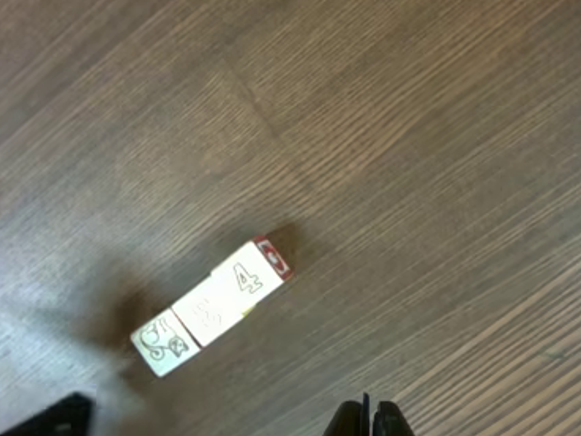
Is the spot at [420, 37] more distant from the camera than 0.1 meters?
yes

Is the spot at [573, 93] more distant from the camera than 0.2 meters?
yes

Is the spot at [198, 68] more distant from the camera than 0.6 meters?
no

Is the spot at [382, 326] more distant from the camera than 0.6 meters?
no

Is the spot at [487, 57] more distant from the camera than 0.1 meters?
yes

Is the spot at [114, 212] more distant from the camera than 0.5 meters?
no

